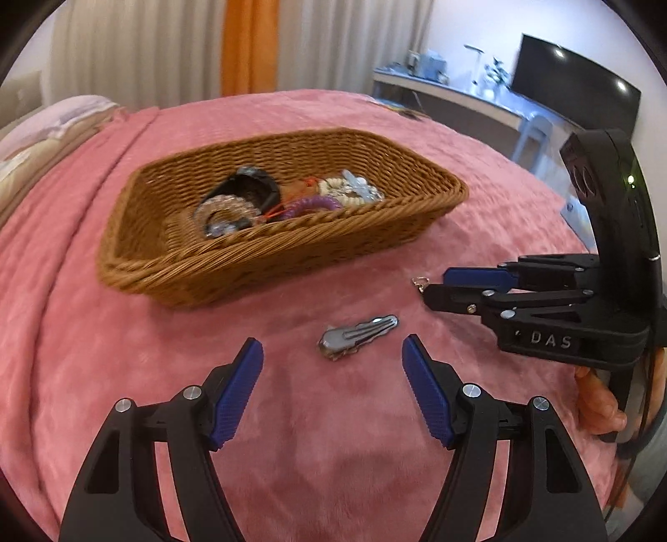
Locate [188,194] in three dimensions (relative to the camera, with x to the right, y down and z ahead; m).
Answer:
(-0.151, -0.085, 0.227)

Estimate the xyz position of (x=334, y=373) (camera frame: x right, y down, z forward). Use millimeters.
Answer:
(1, 55, 138)

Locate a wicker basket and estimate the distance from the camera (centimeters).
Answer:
(292, 259), 16.1 centimeters

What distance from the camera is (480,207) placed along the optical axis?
1.004ft

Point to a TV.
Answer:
[575,92]

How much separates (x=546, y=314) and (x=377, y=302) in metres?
0.113

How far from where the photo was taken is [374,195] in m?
0.226

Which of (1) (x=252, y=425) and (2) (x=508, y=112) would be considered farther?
(2) (x=508, y=112)

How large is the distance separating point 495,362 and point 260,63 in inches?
80.88

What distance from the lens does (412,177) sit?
9.69 inches

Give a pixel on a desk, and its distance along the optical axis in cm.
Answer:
(450, 96), 119.9 cm

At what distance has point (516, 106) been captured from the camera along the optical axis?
117.7 centimetres

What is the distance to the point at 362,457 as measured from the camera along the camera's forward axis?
0.104 m

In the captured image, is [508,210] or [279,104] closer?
[508,210]

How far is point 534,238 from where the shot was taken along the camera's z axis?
0.909 feet

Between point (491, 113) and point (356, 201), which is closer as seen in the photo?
point (356, 201)

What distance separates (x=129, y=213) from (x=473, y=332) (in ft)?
0.875

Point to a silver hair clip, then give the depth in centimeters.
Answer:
[359,336], 14.8 centimeters

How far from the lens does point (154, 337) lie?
134 mm

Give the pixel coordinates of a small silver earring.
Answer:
(419, 284)

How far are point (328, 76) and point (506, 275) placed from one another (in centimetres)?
214.7

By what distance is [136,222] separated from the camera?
0.493 ft
